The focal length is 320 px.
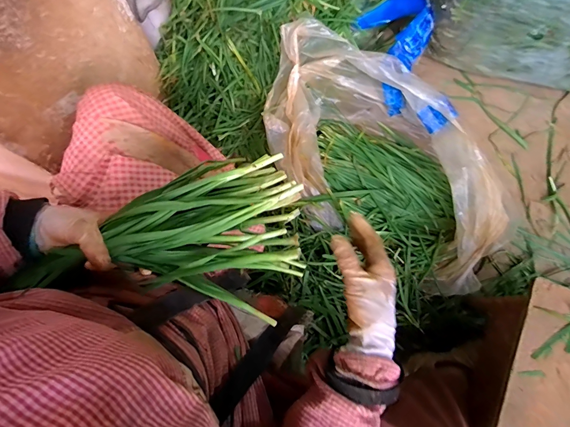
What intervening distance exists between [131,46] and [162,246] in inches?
20.85

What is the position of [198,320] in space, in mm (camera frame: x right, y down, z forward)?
(-109, 136, 411)

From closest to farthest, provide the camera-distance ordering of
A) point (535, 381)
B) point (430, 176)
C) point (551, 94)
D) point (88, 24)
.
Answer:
point (535, 381), point (88, 24), point (430, 176), point (551, 94)

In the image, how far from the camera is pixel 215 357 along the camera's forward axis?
401mm

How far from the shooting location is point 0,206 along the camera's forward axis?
329 millimetres

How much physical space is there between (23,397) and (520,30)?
0.941 meters

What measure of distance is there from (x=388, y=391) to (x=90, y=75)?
2.116 ft

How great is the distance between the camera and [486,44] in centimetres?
73.8

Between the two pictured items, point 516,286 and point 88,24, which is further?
point 516,286

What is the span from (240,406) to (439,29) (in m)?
0.883

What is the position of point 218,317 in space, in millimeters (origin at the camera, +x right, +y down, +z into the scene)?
(-91, 143, 449)

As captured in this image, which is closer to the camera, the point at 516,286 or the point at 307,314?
the point at 307,314

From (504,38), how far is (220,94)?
66.0 centimetres

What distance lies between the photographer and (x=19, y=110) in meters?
0.444

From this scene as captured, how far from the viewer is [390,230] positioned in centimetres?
73.5

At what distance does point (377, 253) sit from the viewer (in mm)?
364

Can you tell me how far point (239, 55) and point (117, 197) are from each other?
51.1 cm

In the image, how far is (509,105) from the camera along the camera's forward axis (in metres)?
0.863

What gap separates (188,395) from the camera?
249 mm

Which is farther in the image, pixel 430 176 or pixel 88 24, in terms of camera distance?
pixel 430 176

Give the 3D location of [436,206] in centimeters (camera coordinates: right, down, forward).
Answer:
(35.7, -1.7, 76.7)

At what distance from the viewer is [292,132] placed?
0.737m

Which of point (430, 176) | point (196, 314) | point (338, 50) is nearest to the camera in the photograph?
point (196, 314)
